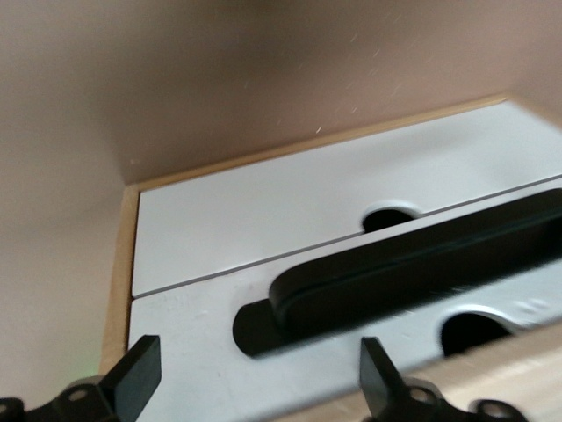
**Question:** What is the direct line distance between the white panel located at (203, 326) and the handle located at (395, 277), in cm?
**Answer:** 10.5

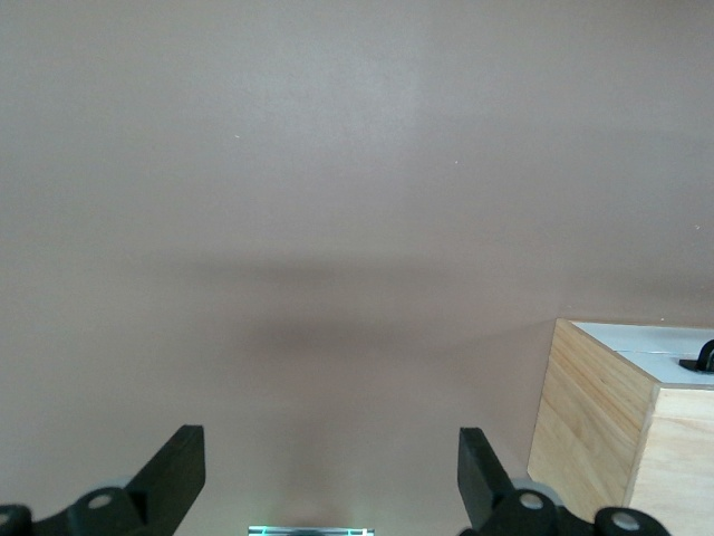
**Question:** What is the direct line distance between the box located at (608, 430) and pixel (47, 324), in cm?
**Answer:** 71.7

